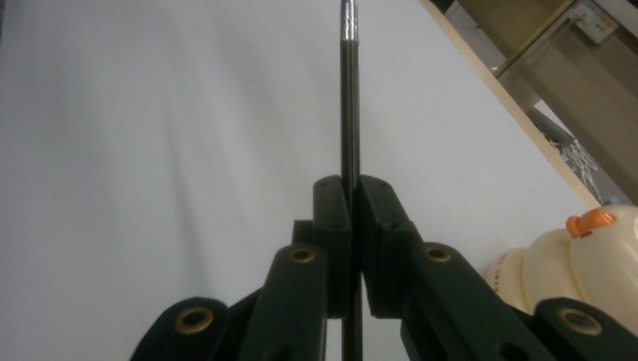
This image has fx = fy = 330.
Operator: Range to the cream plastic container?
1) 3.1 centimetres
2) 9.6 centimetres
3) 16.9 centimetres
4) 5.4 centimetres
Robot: 3)
